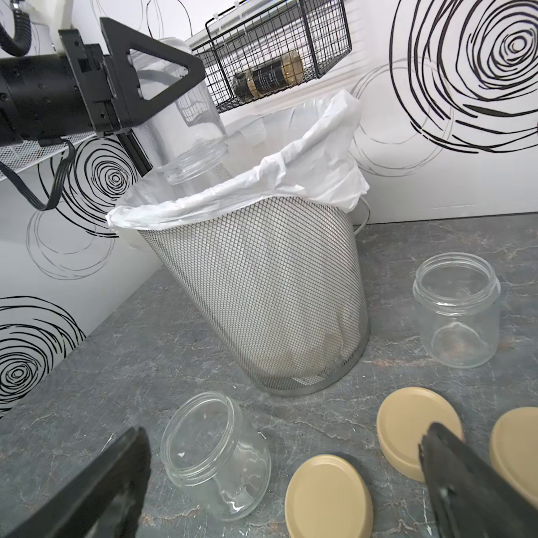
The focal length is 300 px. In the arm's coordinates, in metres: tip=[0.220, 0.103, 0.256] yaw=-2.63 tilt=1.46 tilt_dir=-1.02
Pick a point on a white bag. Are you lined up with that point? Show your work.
White bag: at (288, 158)
Going straight down, the gripper lands: below the picture
Error right in the picture ≈ 0.011 m
Error up in the picture ≈ 0.189 m
Picture right, in the arm's axes = (cos(yaw), sin(yaw)) = (cos(-2.63), sin(-2.63)) = (-0.872, -0.490)
Picture up, in the arm's axes = (-sin(yaw), cos(yaw)) = (0.490, -0.872)
Move = error right * picture right + error up * picture up = 0.011 * (-0.872, -0.490) + 0.189 * (0.490, -0.872) = (0.083, -0.170) m
New position = tip + move = (0.220, 0.103) + (0.083, -0.170) = (0.303, -0.067) m
Distance to move = sqrt(0.083^2 + (-0.170)^2) = 0.189 m
Lined up (within 0.02 m)? 0.189 >= 0.02, so no
